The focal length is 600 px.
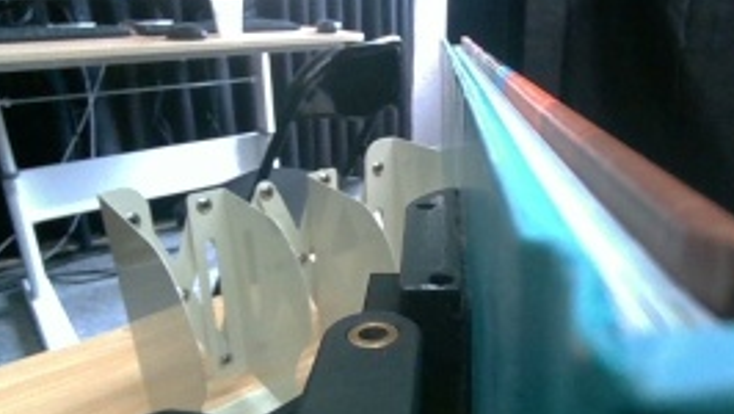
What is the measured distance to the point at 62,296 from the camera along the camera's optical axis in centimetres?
190.8

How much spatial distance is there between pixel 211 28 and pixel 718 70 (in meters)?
1.292

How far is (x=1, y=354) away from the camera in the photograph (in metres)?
1.621

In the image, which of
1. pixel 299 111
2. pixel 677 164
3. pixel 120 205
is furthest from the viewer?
pixel 677 164

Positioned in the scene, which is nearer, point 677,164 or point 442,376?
point 442,376

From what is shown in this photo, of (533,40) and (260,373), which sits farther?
(533,40)

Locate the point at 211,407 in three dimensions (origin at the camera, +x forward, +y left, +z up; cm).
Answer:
(42.7, 10.7, -13.9)

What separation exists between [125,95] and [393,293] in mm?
2187

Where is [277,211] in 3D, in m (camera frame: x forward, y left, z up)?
(0.419, 0.060, -0.003)

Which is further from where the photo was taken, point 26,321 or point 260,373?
point 26,321

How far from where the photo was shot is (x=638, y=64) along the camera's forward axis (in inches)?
56.29

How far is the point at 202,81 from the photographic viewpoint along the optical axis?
222.9 centimetres

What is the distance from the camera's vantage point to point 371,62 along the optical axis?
1.200m

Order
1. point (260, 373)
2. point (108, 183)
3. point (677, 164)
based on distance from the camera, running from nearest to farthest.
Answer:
point (260, 373) < point (677, 164) < point (108, 183)

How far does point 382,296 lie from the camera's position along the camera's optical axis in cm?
10.0

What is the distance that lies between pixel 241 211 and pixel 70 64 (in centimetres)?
120.3

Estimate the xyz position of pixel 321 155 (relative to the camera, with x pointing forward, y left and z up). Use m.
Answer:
(2.605, 0.184, 0.217)

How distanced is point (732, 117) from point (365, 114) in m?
0.807

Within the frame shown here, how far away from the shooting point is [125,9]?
1.895 m

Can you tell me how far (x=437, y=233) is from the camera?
0.112m

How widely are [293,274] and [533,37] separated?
57.79 inches

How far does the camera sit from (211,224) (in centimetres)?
39.4

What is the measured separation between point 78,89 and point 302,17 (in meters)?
0.804
